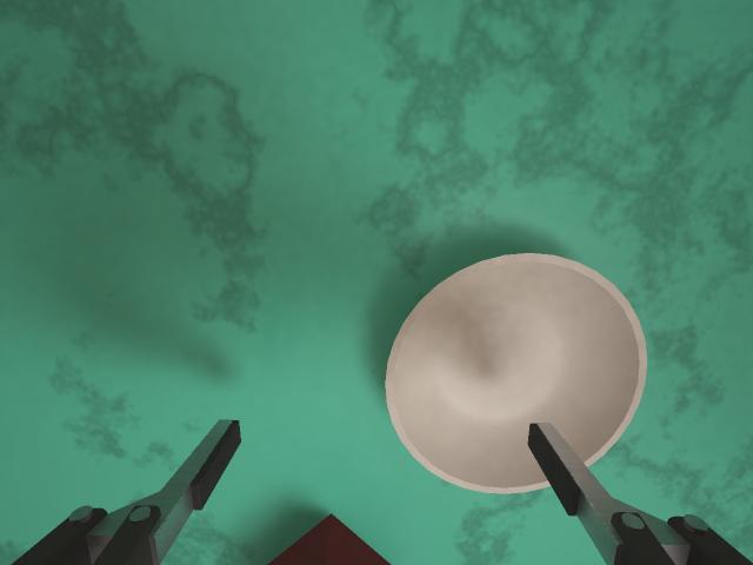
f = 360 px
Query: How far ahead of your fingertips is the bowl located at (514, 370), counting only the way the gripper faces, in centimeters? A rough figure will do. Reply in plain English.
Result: Only counting the approach direction, the bowl located at (514, 370) is forward of the fingertip plane by 3 centimeters.
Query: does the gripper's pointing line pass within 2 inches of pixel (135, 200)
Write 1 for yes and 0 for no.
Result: 0
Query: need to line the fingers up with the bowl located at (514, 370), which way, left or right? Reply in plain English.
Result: For alignment with the bowl located at (514, 370), the direction of travel is right.
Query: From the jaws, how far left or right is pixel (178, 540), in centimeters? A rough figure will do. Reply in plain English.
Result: The lateral shift required before the jaws line up with pixel (178, 540) is 10 centimeters left.
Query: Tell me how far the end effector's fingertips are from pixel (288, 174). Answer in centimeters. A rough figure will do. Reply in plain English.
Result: Distance from the claw tips to pixel (288, 174) is estimated at 10 centimeters.
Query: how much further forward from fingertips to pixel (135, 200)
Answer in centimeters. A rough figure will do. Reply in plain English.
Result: In the pointing direction, the distance still to close between the jaws and pixel (135, 200) is 3 centimeters.
